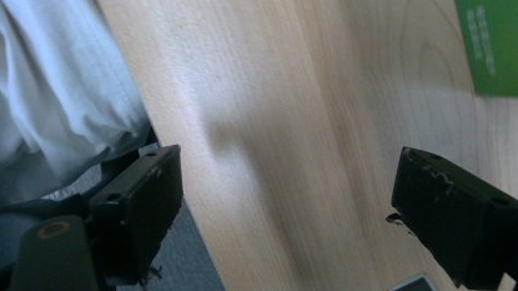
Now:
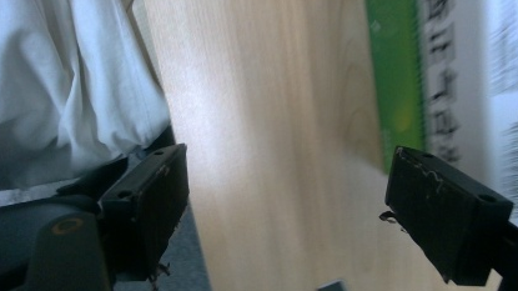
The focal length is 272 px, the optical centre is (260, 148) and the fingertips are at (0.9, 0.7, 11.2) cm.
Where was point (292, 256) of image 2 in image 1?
[342, 249]
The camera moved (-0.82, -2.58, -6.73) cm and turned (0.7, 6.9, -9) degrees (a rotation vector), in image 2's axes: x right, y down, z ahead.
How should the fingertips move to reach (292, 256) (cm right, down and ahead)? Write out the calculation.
In image 1: (342, 249)
Lens distortion: small
Without the rotation = (342, 249) rotated by (-0.7, -6.9, 9) degrees = (291, 259)
Shift in y = 259 - 256 = 3 px, too small to triangulate
Estimated depth: about 21.0 cm
Right of the camera = (x - centre x) * depth / focal length = (292 - 260) * 21.0 / 272 = 2.5 cm
Down from the camera = (y - centre y) * depth / focal length = (256 - 148) * 21.0 / 272 = 8.3 cm
Offset = (right, down, depth) - fingertips = (2.5, 8.3, 21.0) - (0.9, 0.7, 11.2) = (1.6, 7.6, 9.8) cm
If I closed now, would that point be between the fingertips? no
